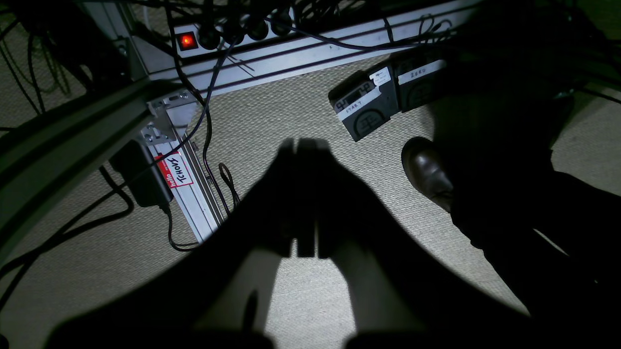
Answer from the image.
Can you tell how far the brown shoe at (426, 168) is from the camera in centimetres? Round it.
About 65 centimeters.
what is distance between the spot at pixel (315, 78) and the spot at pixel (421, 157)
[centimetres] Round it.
About 31 centimeters.
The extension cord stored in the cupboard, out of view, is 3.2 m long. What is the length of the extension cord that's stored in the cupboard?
3.2 m
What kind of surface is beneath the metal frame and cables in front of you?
It is a light-coloured floor with a carpet-like texture.
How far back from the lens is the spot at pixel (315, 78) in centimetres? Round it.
About 60 centimeters.
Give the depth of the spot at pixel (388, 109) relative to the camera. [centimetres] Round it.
About 59 centimeters.
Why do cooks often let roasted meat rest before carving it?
Resting helps the meat hold on to its juices when it is cut.
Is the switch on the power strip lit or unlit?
It is lit.
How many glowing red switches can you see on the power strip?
Just one.
